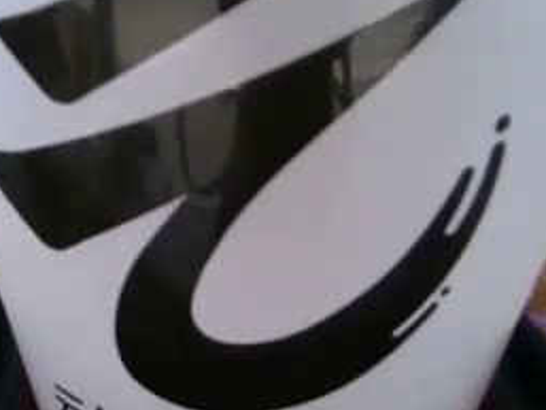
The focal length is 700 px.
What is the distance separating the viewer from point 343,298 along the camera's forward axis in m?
0.06

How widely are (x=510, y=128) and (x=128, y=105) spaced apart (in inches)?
1.22

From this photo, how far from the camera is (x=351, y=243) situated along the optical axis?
61 millimetres

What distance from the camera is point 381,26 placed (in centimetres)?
5.3

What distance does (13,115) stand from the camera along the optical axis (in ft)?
0.19

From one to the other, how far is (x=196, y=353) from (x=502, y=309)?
3.2cm

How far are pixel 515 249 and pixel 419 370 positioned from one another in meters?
0.01

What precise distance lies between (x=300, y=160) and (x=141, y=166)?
1.3 cm

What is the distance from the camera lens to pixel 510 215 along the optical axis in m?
0.07

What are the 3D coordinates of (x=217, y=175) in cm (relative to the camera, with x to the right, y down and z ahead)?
(-0.5, -0.2, 5.7)

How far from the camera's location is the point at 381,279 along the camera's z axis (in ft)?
0.21

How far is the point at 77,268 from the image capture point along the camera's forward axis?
2.51 inches

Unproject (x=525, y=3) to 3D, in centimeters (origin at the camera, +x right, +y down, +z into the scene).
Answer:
(1.8, -1.4, 5.4)

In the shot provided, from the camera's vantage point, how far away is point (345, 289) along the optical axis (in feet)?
0.21

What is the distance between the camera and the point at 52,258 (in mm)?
64

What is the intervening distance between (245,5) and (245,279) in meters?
0.02

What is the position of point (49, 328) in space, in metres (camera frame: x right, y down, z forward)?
(-0.023, 0.013, 0.070)
